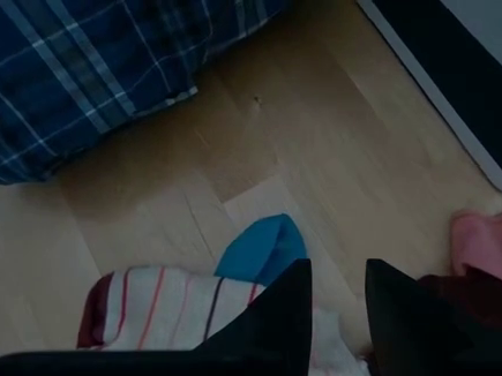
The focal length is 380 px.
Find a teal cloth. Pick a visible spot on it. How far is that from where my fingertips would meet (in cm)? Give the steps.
Where the fingertips would meet: at (339, 273), depth: about 10.9 cm
Teal cloth: at (268, 247), depth: about 22.3 cm
Forward = object depth - fingertip depth = 22.3 - 10.9 = 11.4 cm
Right of the fingertips: about -3.1 cm
Down from the fingertips: about 0.4 cm
Total distance = sqrt(forward^2 + right^2 + down^2) = sqrt(11.4^2 + (-3.1)^2 + 0.4^2) = 11.8 cm
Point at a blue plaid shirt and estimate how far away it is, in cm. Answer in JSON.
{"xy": [52, 68], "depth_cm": 17.9}
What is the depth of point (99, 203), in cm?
24.4
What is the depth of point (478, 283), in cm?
22.7
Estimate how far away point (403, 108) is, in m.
0.282
